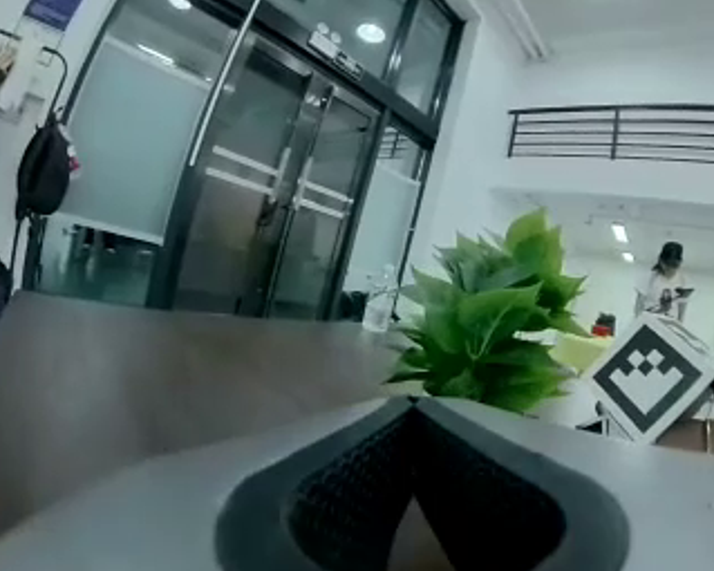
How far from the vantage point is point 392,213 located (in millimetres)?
3736

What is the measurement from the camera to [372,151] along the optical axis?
321.6 centimetres

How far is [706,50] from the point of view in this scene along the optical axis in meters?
2.23

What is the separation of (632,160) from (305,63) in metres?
3.79

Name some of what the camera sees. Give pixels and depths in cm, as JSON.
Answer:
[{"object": "plant", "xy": [486, 332], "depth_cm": 27.8}]

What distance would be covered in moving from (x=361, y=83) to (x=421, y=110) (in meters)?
1.05

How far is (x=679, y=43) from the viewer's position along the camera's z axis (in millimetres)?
2485

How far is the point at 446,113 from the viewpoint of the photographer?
3674 mm

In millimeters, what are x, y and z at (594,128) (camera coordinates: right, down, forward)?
(3008, -1960, 3358)

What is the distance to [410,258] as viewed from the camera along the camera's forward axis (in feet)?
12.82

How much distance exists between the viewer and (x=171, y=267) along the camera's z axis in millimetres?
2415

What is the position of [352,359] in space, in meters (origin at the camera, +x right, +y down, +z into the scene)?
(-0.011, 0.150, 0.694)

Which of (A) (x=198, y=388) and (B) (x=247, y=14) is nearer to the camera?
(A) (x=198, y=388)

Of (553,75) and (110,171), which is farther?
(553,75)

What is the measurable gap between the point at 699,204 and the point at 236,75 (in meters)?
4.76

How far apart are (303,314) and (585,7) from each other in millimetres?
5354

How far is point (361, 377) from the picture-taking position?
0.61m

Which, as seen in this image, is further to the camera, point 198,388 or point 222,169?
point 222,169
